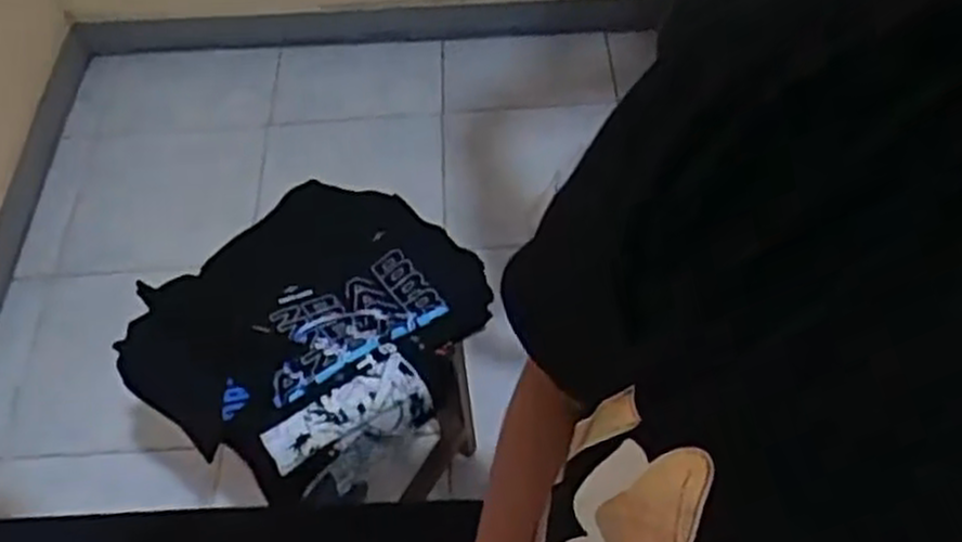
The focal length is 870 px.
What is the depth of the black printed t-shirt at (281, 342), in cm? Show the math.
Endpoints: (417, 213), (201, 455)
True size ≈ 38.3 cm
Size in the image = √((417 − 201)² + (455 − 213)²) = 324 px
Distance = focal length × true size ÷ size in the image = 870 × 38.3 ÷ 324 = 102.8 cm
